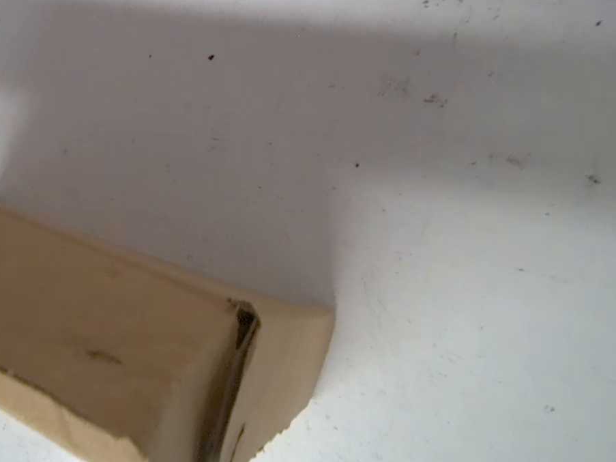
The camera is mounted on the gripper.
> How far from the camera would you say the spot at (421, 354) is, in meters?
Depth: 0.264 meters.
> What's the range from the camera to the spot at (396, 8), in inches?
It's about 11.6 inches away.
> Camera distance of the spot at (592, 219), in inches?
Somewhere near 10.3 inches.
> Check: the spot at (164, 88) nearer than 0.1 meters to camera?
No
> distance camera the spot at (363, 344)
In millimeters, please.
The camera is 270 millimeters from the spot at (363, 344).
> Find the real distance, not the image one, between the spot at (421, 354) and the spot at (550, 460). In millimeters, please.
roughly 70 millimeters
